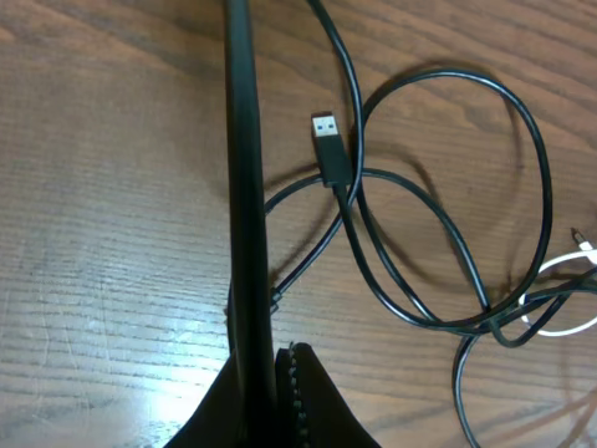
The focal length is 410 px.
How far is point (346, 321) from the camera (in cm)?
24.6
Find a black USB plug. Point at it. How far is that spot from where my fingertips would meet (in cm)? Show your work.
Where the fingertips would meet: at (270, 367), depth ~ 9.5 cm
Black USB plug: at (330, 151), depth ~ 22.1 cm
Forward = object depth - fingertip depth = 22.1 - 9.5 = 12.6 cm
Right of the fingertips ~ 3.1 cm
Down from the fingertips ~ -7.4 cm
Distance = sqrt(forward**2 + right**2 + down**2) = sqrt(12.6**2 + 3.1**2 + (-7.4)**2) = 14.9 cm
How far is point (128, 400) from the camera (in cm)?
22.7
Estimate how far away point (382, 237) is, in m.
0.241
